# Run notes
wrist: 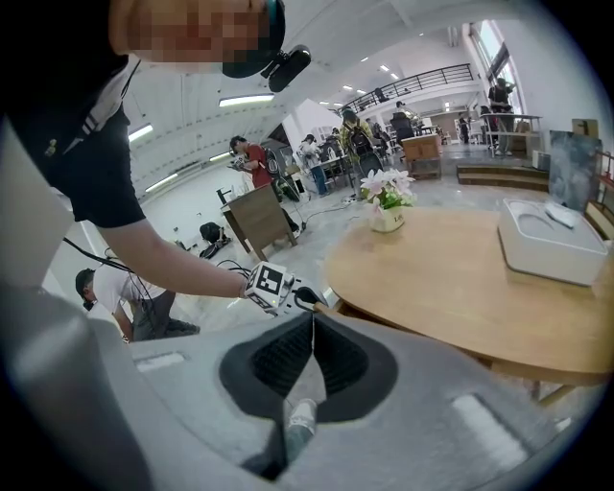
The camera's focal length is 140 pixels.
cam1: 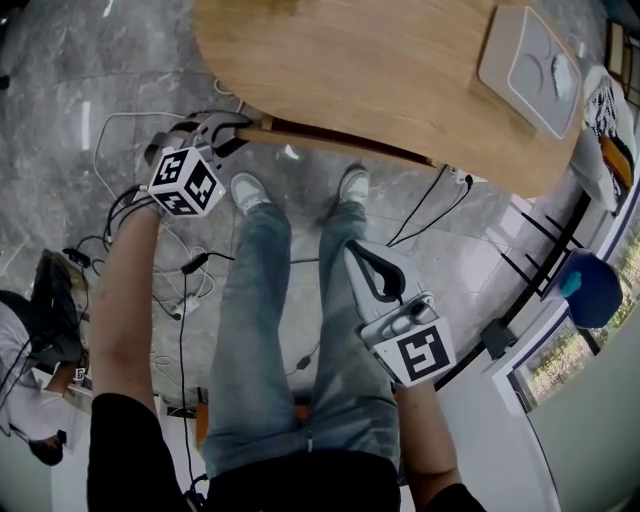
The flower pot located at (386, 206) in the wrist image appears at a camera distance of 0.4 metres.
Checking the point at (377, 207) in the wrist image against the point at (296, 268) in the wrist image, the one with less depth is the point at (377, 207) in the wrist image.
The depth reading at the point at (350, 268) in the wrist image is 0.4 metres.
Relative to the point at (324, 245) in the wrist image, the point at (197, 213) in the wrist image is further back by 2.8 metres.
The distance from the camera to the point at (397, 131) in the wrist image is 2.5 metres.
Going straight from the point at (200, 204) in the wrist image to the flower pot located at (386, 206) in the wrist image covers 5.7 metres.
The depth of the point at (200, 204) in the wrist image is 4.3 metres.
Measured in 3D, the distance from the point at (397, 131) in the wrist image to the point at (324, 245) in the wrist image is 3.3 metres.
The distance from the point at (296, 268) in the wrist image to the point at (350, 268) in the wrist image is 1.0 metres.
